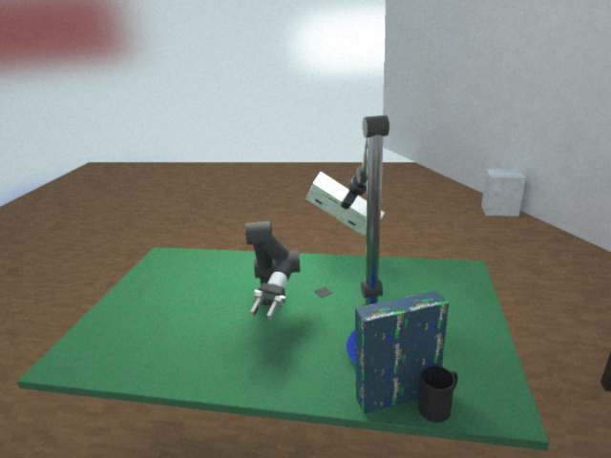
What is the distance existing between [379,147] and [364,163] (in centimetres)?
15.8

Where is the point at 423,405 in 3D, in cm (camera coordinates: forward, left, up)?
(103.8, -28.5, -42.9)

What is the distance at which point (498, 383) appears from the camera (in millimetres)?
1132

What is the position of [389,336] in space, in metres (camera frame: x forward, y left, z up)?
(0.980, -0.191, -0.245)

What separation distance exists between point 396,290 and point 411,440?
0.92 meters

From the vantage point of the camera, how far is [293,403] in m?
1.11

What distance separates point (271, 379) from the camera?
119.2 centimetres

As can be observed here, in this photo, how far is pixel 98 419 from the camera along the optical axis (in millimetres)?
2221

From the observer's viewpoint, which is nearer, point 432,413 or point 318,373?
point 432,413

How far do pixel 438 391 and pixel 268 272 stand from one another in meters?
0.67

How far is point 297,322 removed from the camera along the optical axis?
1403 millimetres

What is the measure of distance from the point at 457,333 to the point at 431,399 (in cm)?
35.7

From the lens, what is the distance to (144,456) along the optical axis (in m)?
2.01

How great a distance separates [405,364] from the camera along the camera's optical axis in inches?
40.64

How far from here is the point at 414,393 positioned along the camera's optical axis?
108.7cm

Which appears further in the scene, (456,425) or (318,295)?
(318,295)

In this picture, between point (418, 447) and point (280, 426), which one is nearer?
point (418, 447)
